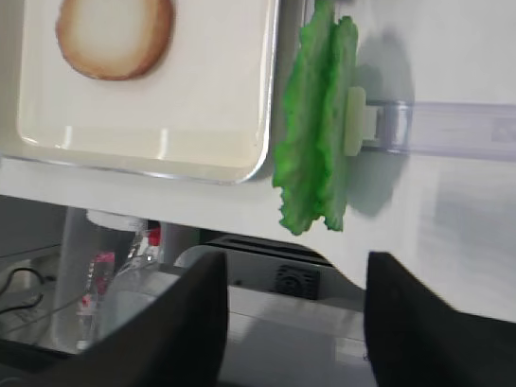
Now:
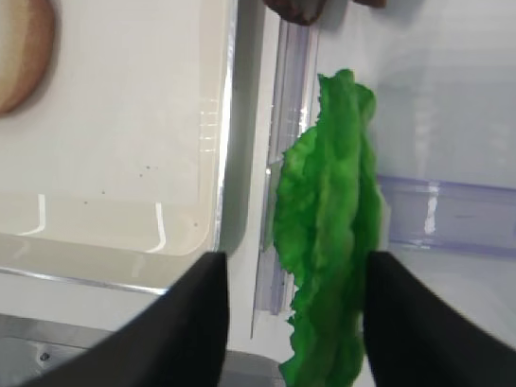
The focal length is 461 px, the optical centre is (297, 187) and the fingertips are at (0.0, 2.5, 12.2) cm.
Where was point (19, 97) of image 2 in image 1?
[149, 61]
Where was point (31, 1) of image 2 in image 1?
out of view
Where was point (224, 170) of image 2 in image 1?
[271, 104]
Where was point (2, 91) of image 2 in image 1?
[139, 56]
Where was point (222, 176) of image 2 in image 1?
[270, 109]
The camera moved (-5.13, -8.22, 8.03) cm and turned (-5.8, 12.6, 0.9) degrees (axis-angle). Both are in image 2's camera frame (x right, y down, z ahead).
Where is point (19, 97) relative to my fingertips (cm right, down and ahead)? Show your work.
Same point in image 1: (149, 61)
Lens distortion: small
Corrected for the turn = (149, 61) rotated by (5.8, -12.6, -0.9) degrees = (16, -4)
Parallax in y = -4 - 97 = -101 px
Pixels from centre = -4 - 187 = -191 px
Depth = (focal length * move down - pixels from centre * move ahead) / parallax = (461 * (-8.22) - (-191) * 8.03) / (-101) = (-3789.42 - (-1533.73)) / (-101) = -2255.69 / (-101) = 22.3 cm
Right of the camera ≈ -13.2 cm
Down from the camera ≈ -4.3 cm
From the fingertips = (right, down, depth) - fingertips = (-13.2, -4.3, 22.3) - (0.0, 2.5, 12.2) = (-13.2, -6.8, 10.1) cm
Is that point where the fingertips would close? no
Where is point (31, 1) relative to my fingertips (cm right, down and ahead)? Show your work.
Same point in image 1: out of view, so can't triangulate
Depth ≈ 21.2 cm
Right of the camera = (x - centre x) * depth / focal length = (31 - 297) * 21.2 / 461 = -12.2 cm
Down from the camera = (y - centre y) * depth / focal length = (1 - 187) * 21.2 / 461 = -8.6 cm
From the fingertips = (right, down, depth) - fingertips = (-12.2, -8.6, 21.2) - (0.0, 2.5, 12.2) = (-12.2, -11.1, 9.0) cm
Is that point where the fingertips would close? no
